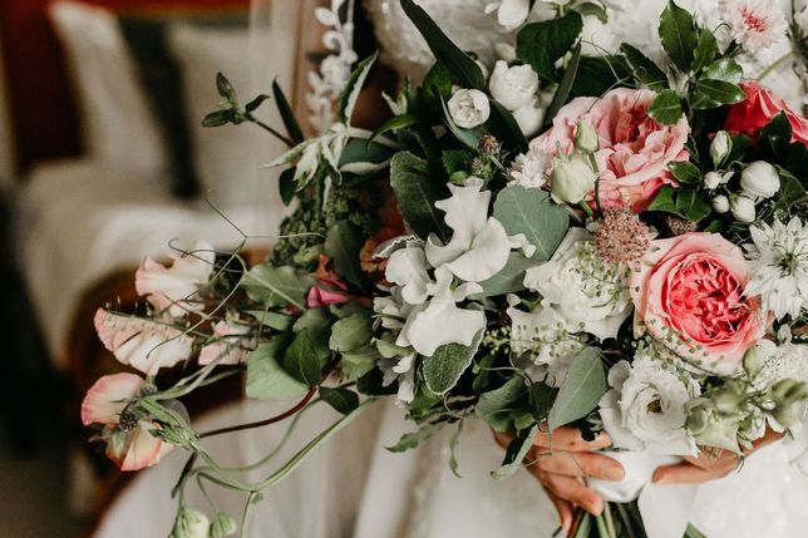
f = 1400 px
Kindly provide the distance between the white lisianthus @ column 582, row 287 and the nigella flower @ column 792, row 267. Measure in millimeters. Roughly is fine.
118

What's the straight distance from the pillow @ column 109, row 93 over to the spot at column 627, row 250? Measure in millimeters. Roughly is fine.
2224

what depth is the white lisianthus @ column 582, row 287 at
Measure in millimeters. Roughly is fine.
803

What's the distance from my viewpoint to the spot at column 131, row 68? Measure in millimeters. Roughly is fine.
2763

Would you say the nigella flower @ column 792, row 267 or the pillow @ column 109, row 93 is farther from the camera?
pillow

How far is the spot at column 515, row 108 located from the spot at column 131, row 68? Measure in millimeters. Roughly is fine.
2053

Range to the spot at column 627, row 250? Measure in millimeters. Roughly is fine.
795

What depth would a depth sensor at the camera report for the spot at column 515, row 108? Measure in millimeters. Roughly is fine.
871

